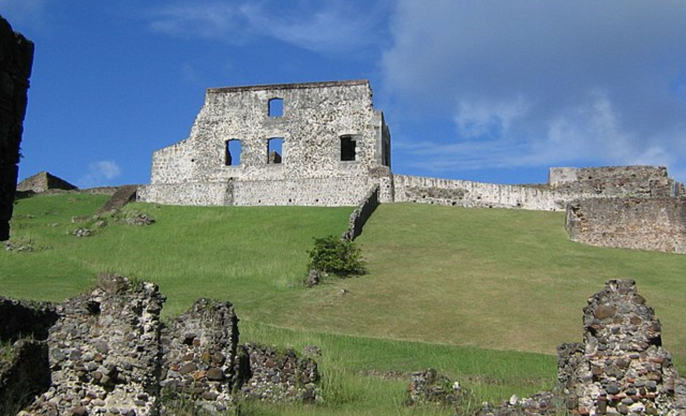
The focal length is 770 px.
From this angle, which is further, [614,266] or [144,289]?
[614,266]

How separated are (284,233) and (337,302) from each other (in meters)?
10.7

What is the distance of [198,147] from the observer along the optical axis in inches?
1800

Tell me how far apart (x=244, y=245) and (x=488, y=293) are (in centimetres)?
1100

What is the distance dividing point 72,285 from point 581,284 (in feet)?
49.9

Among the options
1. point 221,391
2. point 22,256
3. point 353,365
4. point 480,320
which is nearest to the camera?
point 221,391

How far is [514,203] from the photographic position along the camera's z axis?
129ft

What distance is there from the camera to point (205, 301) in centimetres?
1052

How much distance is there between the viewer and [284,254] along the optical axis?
2783 cm

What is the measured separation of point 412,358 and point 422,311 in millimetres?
4530

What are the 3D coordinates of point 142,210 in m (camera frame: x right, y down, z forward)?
(-9.48, 0.14, 36.22)

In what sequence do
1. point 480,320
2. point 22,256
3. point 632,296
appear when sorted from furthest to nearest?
point 22,256 → point 480,320 → point 632,296

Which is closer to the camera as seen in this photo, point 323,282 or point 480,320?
point 480,320

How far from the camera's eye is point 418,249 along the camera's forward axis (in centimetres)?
2777

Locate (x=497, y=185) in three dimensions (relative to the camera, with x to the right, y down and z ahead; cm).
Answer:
(797, -117, 3962)

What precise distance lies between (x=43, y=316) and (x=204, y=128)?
35486mm

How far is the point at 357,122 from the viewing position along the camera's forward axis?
145 feet

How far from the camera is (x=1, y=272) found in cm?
2470

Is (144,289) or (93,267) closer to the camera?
(144,289)

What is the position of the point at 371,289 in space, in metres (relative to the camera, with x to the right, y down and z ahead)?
(0.83, 2.41, 22.50)

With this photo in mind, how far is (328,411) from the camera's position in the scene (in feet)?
35.3

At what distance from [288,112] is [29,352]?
37.8m

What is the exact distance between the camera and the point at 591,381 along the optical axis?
7750 mm
